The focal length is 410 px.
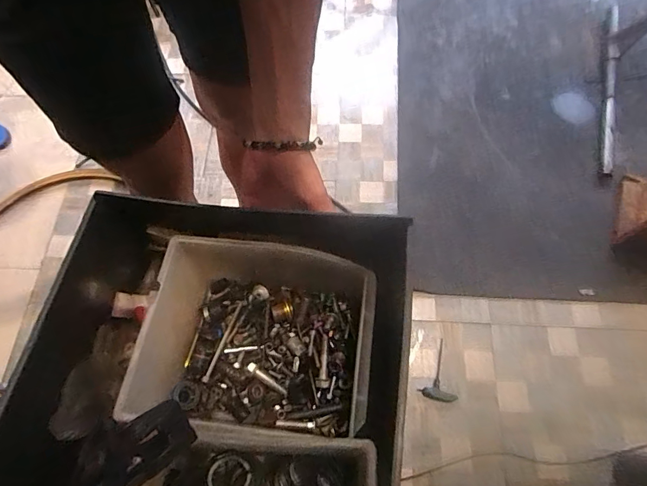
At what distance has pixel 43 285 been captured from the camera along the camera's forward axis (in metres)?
1.145

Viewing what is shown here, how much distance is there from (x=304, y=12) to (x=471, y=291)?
884 millimetres

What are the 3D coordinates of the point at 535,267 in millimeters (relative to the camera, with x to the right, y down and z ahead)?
(565, 64, 1098)

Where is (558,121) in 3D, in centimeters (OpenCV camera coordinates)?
(73.9, -38.0, 129.1)

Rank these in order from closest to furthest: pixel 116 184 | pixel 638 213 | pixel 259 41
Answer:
pixel 259 41
pixel 638 213
pixel 116 184

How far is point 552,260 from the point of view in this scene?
109.9cm

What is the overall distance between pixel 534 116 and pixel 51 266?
1522 millimetres

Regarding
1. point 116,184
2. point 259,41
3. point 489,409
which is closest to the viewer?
point 259,41

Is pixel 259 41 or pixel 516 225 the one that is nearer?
pixel 259 41

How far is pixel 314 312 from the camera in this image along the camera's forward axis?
0.450 metres

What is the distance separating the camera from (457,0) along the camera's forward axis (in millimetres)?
1498

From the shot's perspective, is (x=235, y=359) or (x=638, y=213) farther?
(x=638, y=213)

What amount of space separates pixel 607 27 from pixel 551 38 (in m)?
0.175

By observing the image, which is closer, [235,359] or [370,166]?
[235,359]

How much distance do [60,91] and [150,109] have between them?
10.3 cm

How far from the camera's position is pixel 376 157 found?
1266 mm

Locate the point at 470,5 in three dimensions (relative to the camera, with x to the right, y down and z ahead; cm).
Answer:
(53.1, -85.7, 148.4)

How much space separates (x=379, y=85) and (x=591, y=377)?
1.033 m

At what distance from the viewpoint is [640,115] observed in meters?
1.321

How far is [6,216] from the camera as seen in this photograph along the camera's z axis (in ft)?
4.013

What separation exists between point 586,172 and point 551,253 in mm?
296

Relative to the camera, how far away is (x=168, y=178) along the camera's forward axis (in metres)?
0.599

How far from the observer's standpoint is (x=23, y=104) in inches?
53.24
